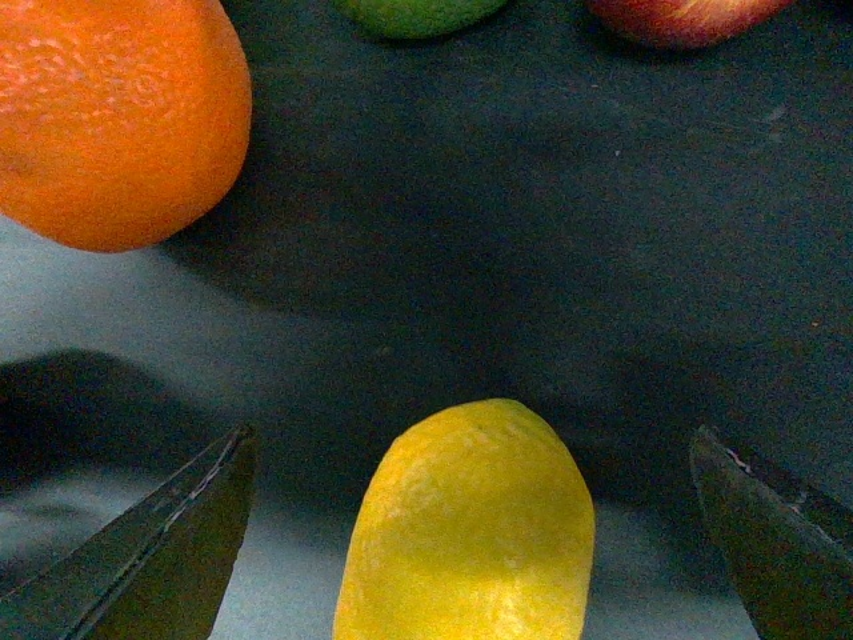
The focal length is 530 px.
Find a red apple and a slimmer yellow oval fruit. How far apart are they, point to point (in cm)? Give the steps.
Red apple: pixel (653, 23), depth ≈ 14.2 cm
Slimmer yellow oval fruit: pixel (472, 540), depth ≈ 9.2 cm
Offset in the image plane ≈ 13.1 cm
Depth offset = 14.2 - 9.2 = 5.0 cm
Total distance = √(offset in the image plane² + depth offset²) = √(13.1² + 5.0²) = 14.0 cm
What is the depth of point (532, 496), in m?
0.10
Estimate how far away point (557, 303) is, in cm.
15.0
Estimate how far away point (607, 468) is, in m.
0.14
